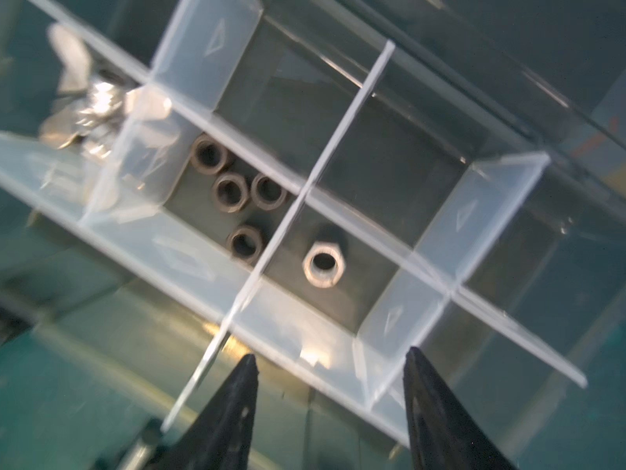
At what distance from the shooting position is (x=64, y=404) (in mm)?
196

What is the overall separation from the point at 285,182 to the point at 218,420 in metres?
0.077

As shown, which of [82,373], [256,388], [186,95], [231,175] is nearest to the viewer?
[256,388]

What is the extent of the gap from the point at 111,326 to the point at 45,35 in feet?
0.459

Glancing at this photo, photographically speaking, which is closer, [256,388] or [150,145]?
[256,388]

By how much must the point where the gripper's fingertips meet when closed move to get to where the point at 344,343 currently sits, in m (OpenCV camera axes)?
(0.016, 0.012, 0.062)

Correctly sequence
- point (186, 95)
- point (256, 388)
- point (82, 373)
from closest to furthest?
point (256, 388)
point (186, 95)
point (82, 373)

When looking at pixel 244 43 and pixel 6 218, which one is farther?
pixel 6 218

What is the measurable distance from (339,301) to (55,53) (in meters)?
0.192

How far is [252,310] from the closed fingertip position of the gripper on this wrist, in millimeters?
52

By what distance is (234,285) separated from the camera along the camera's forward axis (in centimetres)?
14.3

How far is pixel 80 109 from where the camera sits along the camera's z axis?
5.16 inches

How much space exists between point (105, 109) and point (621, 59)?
0.273 meters

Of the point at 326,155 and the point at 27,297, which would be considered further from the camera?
the point at 27,297

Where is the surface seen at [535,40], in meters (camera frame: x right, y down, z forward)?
(0.122, -0.099, 0.138)

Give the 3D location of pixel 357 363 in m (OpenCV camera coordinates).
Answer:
(0.024, 0.065, 0.145)

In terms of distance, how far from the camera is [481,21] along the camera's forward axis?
138mm

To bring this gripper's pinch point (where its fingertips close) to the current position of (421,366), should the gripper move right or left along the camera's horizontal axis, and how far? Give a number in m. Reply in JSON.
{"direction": "right", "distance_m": 0.032}

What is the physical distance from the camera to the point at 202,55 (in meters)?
0.121

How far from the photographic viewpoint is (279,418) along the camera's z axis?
16.9 cm

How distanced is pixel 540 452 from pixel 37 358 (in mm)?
357

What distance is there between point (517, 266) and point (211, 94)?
0.204 m

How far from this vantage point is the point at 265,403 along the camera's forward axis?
173 millimetres

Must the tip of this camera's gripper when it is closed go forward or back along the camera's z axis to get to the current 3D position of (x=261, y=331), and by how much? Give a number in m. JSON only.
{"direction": "forward", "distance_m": 0.028}

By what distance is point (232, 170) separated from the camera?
0.159 m

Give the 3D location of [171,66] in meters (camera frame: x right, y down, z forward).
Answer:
(-0.058, -0.065, 0.108)

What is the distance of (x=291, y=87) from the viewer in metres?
0.149
